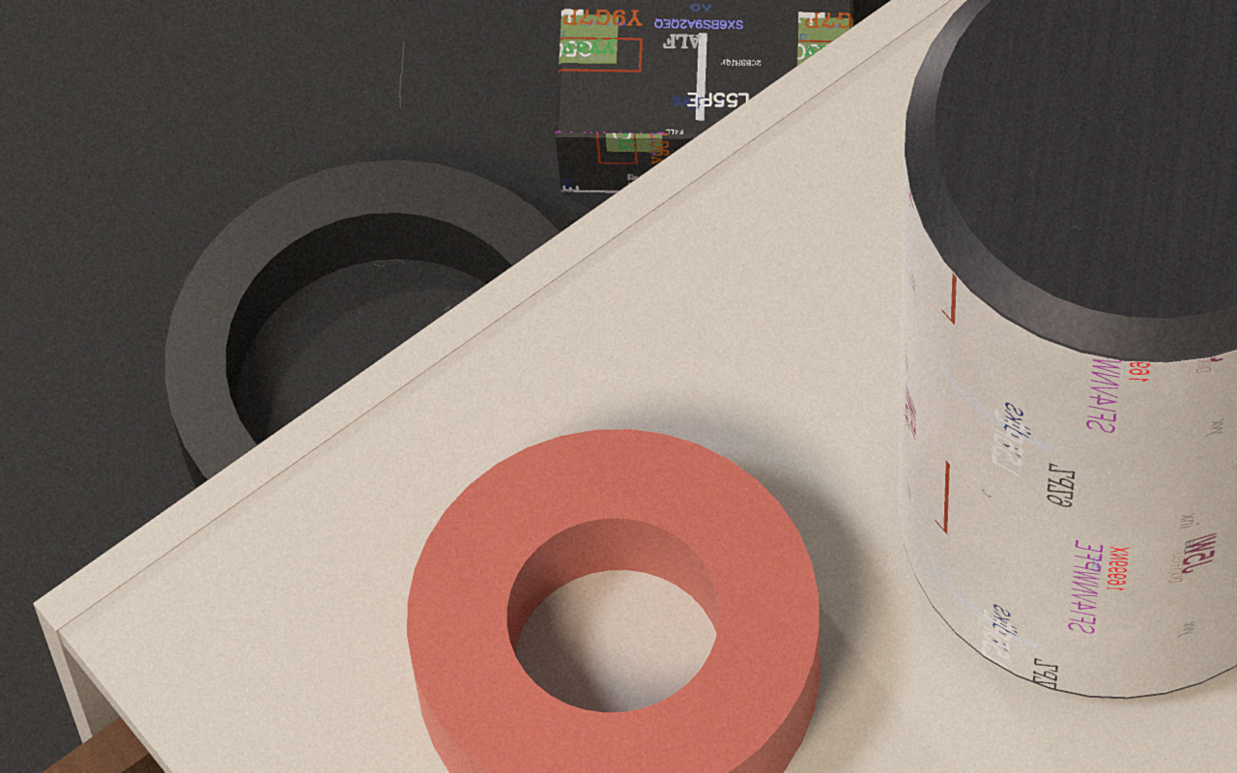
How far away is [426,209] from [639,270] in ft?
1.387

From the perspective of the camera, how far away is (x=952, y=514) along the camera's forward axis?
0.747m

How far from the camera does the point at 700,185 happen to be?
0.824m

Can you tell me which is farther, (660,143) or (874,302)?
(660,143)

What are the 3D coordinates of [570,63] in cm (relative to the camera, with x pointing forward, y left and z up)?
(124.7, 1.2, 7.9)

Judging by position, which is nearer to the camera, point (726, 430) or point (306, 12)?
point (726, 430)

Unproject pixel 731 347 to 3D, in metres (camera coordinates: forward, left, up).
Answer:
(0.811, -0.018, 0.006)

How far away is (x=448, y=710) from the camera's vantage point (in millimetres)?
764

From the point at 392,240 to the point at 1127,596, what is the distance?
1.728 ft

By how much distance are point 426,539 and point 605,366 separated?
0.050 meters

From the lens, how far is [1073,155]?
684 mm

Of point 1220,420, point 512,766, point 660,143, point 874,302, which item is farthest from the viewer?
point 660,143

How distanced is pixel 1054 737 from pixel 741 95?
480 mm

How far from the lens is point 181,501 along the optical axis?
0.802 meters

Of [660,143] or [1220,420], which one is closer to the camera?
[1220,420]

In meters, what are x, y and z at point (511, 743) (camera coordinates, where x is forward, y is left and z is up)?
(0.761, 0.016, -0.053)

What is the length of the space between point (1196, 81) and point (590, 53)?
0.567 m

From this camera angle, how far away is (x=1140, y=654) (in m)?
0.762

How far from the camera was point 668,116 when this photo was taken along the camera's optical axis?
1239 millimetres

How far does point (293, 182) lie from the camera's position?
1242 mm

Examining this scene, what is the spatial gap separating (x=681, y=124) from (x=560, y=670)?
464mm

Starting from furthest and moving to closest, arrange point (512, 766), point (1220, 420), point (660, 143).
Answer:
point (660, 143) → point (512, 766) → point (1220, 420)

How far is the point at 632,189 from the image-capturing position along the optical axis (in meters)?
0.823
